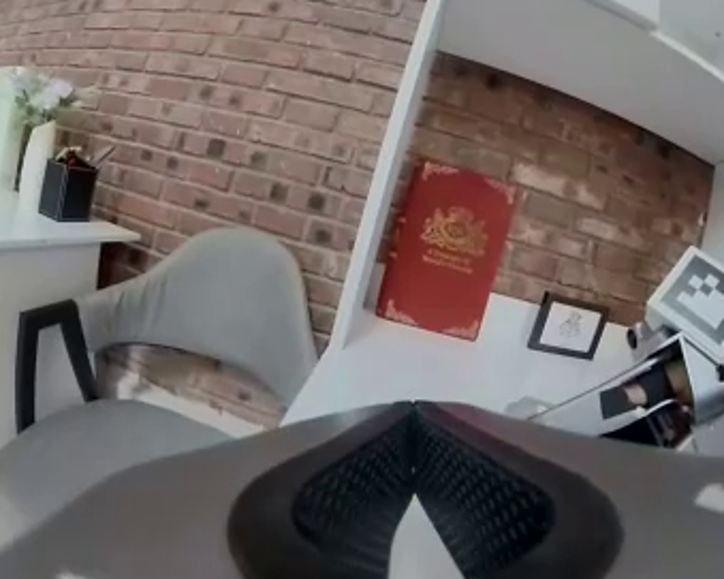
What distance separates the surface at x=163, y=3 from the surface at x=455, y=270? Report lengths in millimeters.
=> 1003
Which is closer to the camera if you compare the surface at x=654, y=385 and the surface at x=680, y=139?
=> surface at x=654, y=385
Less than 330 millimeters between the lens and the surface at x=163, y=3? Return a boolean.
=> False
What's the distance from my viewpoint to the surface at x=626, y=300? Report lengths in millimeters.
=> 606
Between the surface at x=680, y=139 and the surface at x=684, y=26, how far is it? Report lengths in millimeters.
=> 322
Camera distance of the surface at x=684, y=26? Report lengths in millimeters.
=> 372
Does the surface at x=455, y=270 sit beyond the 300 millimeters mark from the camera? Return a boolean.
=> True
camera to the surface at x=364, y=545 distance pls
Report lengths in millimeters.
=> 88
